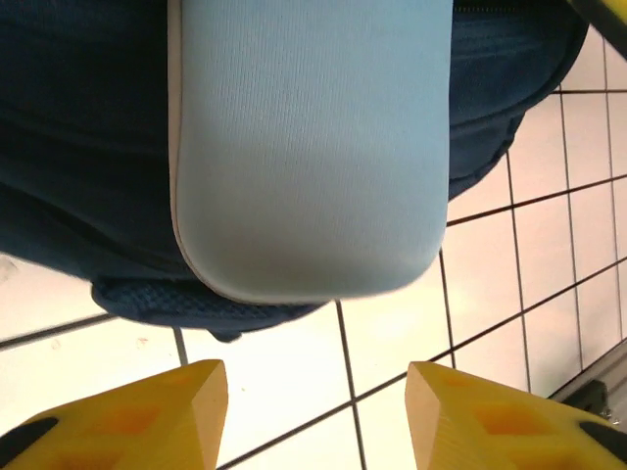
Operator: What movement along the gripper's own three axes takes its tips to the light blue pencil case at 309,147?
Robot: Travel 2 mm left, 51 mm up and 19 mm forward.
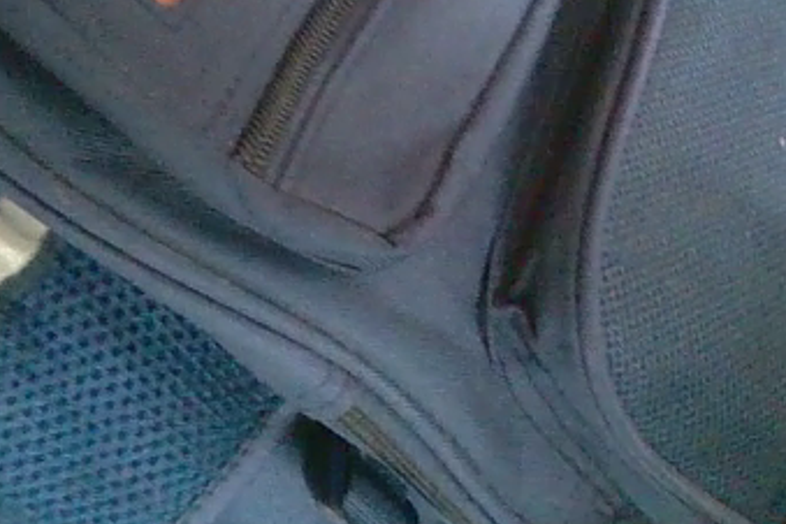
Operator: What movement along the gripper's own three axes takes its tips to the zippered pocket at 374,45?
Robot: Travel 6 mm left, 7 mm up and 108 mm forward.
